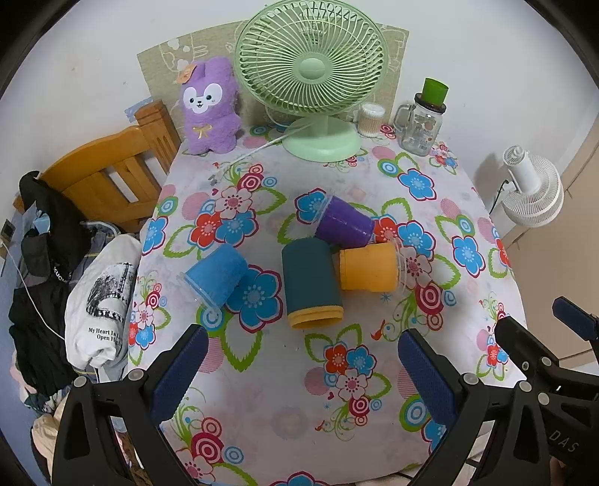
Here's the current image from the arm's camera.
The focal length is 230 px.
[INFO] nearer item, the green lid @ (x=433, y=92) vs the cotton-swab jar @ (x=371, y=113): The green lid
